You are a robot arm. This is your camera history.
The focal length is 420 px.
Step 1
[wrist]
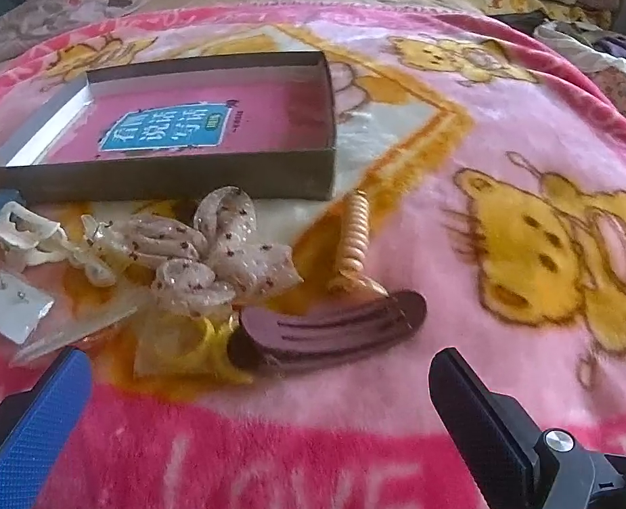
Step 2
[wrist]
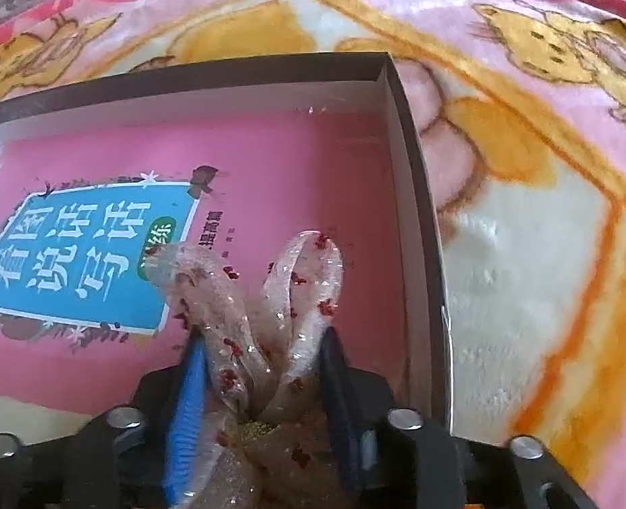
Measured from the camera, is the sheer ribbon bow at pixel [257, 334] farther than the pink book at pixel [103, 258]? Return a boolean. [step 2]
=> False
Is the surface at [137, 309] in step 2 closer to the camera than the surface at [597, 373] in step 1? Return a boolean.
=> True
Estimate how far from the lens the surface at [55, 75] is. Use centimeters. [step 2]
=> 31 centimeters
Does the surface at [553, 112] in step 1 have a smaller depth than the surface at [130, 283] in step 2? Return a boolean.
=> False
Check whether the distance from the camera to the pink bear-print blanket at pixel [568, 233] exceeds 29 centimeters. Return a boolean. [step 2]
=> False
